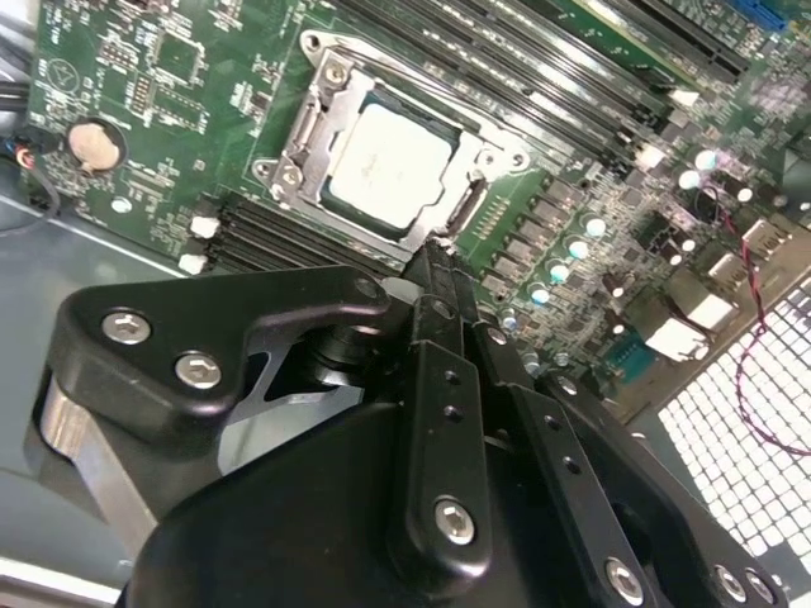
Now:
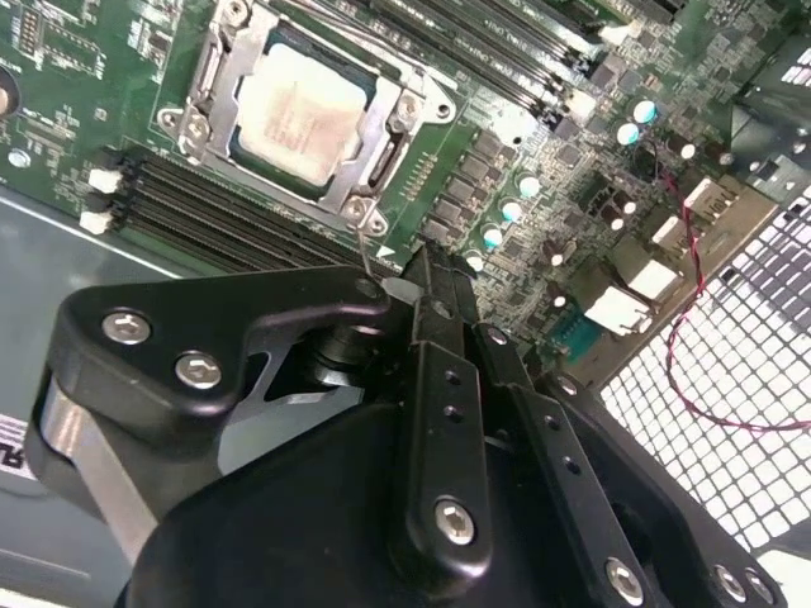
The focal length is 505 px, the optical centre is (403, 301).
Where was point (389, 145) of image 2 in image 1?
[468, 190]
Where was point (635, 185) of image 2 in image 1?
[690, 223]
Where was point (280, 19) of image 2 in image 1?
[375, 82]
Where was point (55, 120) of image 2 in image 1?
[157, 171]
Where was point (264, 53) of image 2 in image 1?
[359, 112]
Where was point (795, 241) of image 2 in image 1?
out of view
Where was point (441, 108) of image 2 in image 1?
[516, 157]
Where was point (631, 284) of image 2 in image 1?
[689, 315]
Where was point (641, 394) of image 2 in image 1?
[702, 417]
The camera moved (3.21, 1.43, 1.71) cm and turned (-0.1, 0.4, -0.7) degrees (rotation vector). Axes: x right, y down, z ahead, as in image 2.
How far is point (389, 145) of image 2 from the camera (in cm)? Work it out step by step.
In image 1: (468, 190)
Lens distortion: small
Without the rotation = (468, 190) rotated by (0.1, -0.4, 0.7) degrees = (466, 190)
Shift in x = 466 - 389 = 77 px
Pixels from centre = 466 - 403 = 63 px
Depth = (focal length × move right - pixels from centre × move ahead) / shift = (505 × 3.21 - 63 × 1.71) / 77 = (1621.05 - 107.73) / 77 = 1513.32 / 77 = 19.7 cm
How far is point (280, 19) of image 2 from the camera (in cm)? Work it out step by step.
In image 1: (375, 82)
Lens distortion: small
Without the rotation = (375, 82) rotated by (0.1, -0.4, 0.7) degrees = (374, 81)
Shift in x = 374 - 280 = 94 px
Pixels from centre = 374 - 403 = -29 px
Depth = (focal length × move right - pixels from centre × move ahead) / shift = (505 × 3.21 - (-29) × 1.71) / 94 = (1621.05 - (-49.59)) / 94 = 1670.64 / 94 = 17.8 cm
